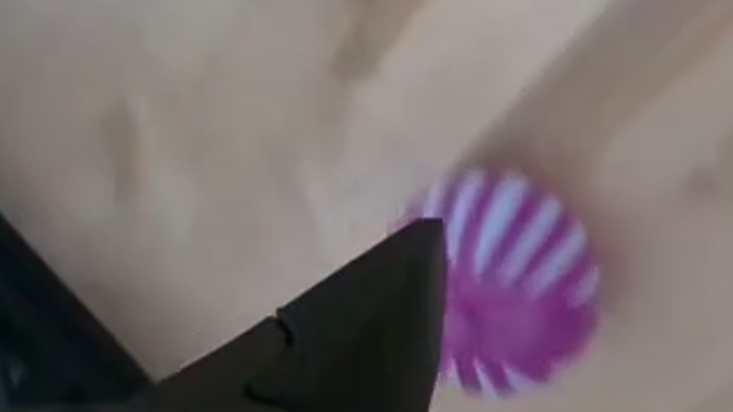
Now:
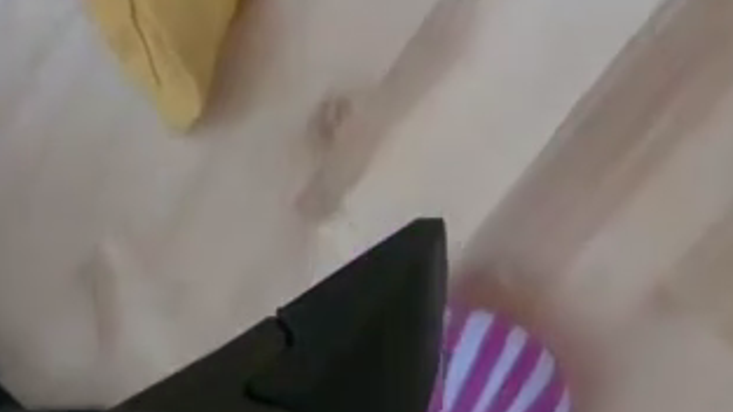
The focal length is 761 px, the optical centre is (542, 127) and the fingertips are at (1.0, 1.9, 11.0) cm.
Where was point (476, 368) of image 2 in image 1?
[511, 229]
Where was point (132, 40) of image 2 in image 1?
out of view
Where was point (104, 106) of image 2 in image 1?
out of view
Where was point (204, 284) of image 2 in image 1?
[232, 137]
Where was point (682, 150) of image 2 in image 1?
out of view
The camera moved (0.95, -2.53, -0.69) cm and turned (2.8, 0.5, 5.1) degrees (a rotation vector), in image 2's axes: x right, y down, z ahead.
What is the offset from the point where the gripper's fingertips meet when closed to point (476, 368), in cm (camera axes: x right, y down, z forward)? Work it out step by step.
Match in image 1: (511, 229)
Lens distortion: small
Corrected for the turn = (511, 229) rotated by (-2.8, -0.5, -5.1) degrees = (515, 270)
Shift in y = 270 - 368 = -98 px
Pixels from centre = 270 - 127 = 143 px
Depth = (focal length × move down - pixels from centre × move ahead) / shift = (761 × (-2.53) - 143 × (-0.69)) / (-98) = (-1925.33 - (-98.67)) / (-98) = -1826.66 / (-98) = 18.6 cm
Right of the camera = (x - centre x) × depth / focal length = (476 - 542) × 18.6 / 761 = -1.6 cm
Down from the camera = (y - centre y) × depth / focal length = (368 - 127) × 18.6 / 761 = 5.9 cm
Offset = (right, down, depth) - fingertips = (-1.6, 5.9, 18.6) - (1.0, 1.9, 11.0) = (-2.6, 4.0, 7.6) cm
If I closed now, would that point be between the fingertips? no
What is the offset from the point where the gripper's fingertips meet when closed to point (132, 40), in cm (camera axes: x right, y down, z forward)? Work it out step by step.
Match in image 1: out of view, so can't triangulate
Estimated depth ≈ 21.2 cm
Right of the camera = (x - centre x) × depth / focal length = (132 - 542) × 21.2 / 761 = -11.4 cm
Down from the camera = (y - centre y) × depth / focal length = (40 - 127) × 21.2 / 761 = -2.4 cm
Offset = (right, down, depth) - fingertips = (-11.4, -2.4, 21.2) - (1.0, 1.9, 11.0) = (-12.4, -4.3, 10.2) cm
If I closed now, would that point be between the fingertips? no
